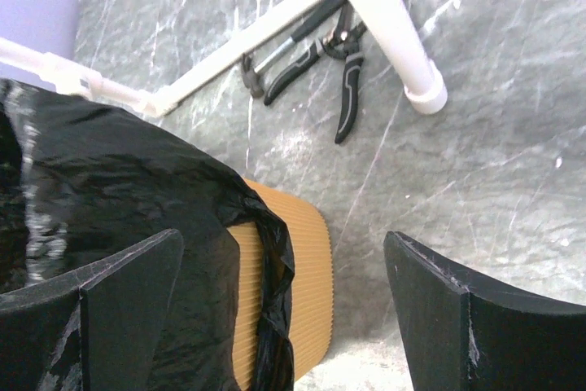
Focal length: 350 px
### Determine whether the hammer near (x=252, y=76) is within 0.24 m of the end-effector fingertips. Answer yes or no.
No.

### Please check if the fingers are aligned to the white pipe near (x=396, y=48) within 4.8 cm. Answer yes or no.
No.

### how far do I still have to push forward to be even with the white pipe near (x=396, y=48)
Approximately 0.159 m.

